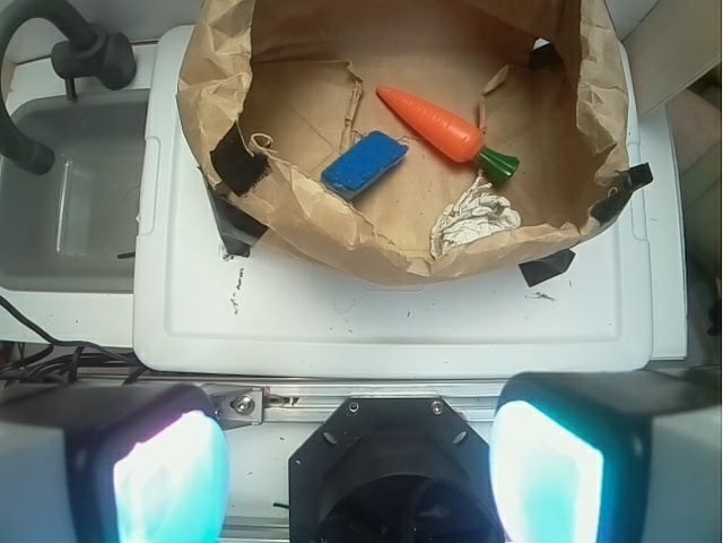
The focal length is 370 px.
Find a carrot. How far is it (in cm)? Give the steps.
Pixel: (435, 126)
Edges: (389, 87), (508, 177)
Size in the image = √((508 - 389)² + (177 - 87)²) = 149 px
Actual size ≈ 11.5 cm
Distance = focal length · actual size / size in the image = 370 · 11.5 / 149 = 28.6 cm
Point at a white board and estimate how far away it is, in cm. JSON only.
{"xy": [383, 317], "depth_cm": 28.4}
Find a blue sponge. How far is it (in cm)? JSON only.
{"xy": [365, 164], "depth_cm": 25.9}
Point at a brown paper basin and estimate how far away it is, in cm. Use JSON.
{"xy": [214, 91], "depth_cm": 18.7}
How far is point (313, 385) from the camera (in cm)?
27.9
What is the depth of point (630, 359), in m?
0.272
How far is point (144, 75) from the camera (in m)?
0.319
